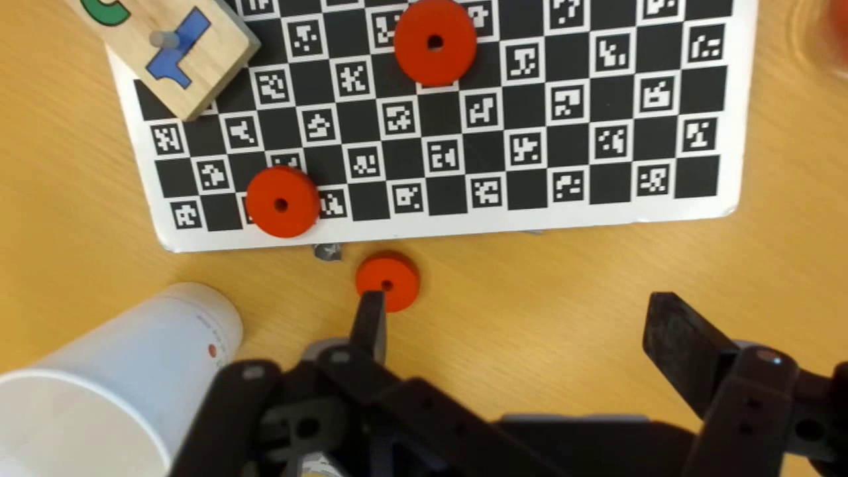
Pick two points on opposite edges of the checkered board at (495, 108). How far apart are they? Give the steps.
Physical size ≈ 29.7 cm
Opposite edges: (129, 130), (748, 93)
Apparent size = √((748 - 129)² + (130 - 93)²) = 620 px
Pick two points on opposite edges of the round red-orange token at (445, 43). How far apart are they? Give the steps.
Physical size ≈ 3.6 cm
Opposite edges: (394, 43), (476, 43)
Apparent size = 476 - 394 = 82 px
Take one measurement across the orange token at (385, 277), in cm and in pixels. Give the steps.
Physical size ≈ 3.6 cm
Opposite edges: (362, 263), (416, 296)
Apparent size = √((416 - 362)² + (296 - 263)²) = 63 px
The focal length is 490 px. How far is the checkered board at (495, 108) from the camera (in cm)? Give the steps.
Depth = focal length × physical size / apparent size = 490 × 29.7 / 620 = 23.5 cm
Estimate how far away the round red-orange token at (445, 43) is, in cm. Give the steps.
Depth = focal length × physical size / apparent size = 490 × 3.6 / 82 = 21.5 cm
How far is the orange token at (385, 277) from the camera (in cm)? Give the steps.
Depth = focal length × physical size / apparent size = 490 × 3.6 / 63 = 28.0 cm
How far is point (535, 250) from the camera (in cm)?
27.4
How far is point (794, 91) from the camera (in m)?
0.23
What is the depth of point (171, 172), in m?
0.25
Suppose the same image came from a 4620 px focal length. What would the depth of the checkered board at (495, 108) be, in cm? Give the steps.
Depth = focal length × physical size / apparent size = 4620 × 29.7 / 620 = 221.3 cm
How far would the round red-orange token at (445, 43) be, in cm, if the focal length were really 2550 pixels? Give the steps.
Depth = focal length × physical size / apparent size = 2550 × 3.6 / 82 = 112.0 cm
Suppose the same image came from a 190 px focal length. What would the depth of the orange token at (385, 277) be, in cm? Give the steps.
Depth = focal length × physical size / apparent size = 190 × 3.6 / 63 = 10.9 cm
